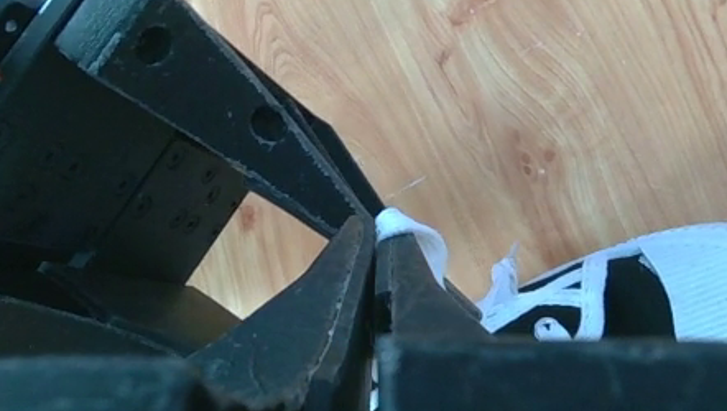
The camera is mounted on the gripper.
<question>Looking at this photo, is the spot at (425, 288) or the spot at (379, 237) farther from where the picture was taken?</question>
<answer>spot at (379, 237)</answer>
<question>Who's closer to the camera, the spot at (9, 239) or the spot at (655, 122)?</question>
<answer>spot at (9, 239)</answer>
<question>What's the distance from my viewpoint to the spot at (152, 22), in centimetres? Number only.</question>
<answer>13.1</answer>
